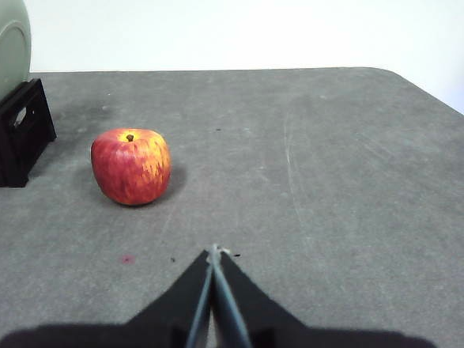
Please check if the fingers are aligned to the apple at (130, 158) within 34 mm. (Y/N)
N.
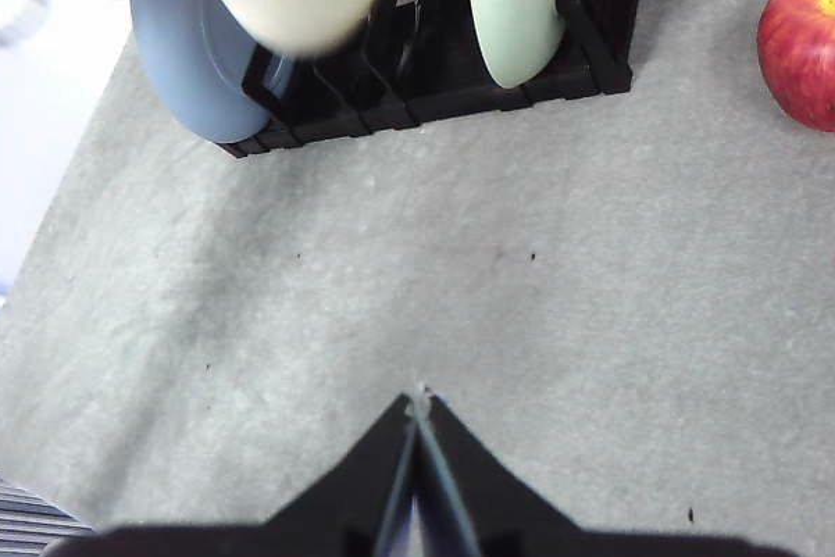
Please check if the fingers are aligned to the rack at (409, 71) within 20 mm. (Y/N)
N.
